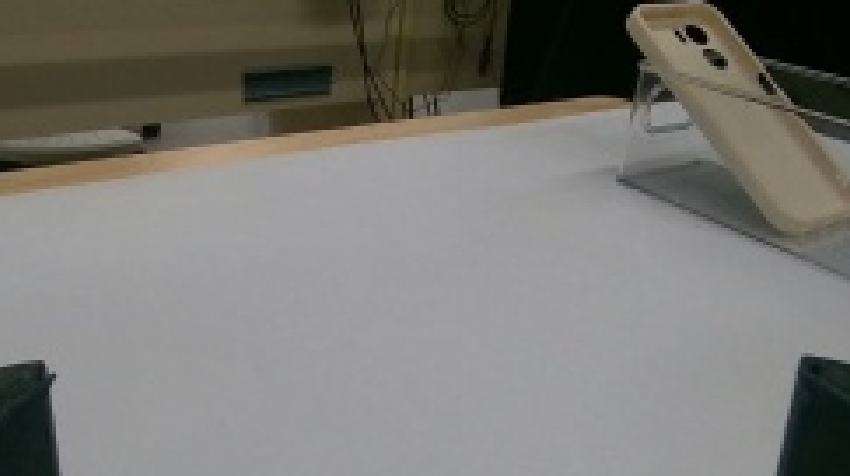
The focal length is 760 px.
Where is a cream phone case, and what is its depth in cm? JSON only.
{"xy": [771, 148], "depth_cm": 44.4}
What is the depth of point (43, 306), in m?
0.319
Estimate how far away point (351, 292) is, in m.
0.345
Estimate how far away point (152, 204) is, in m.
0.420
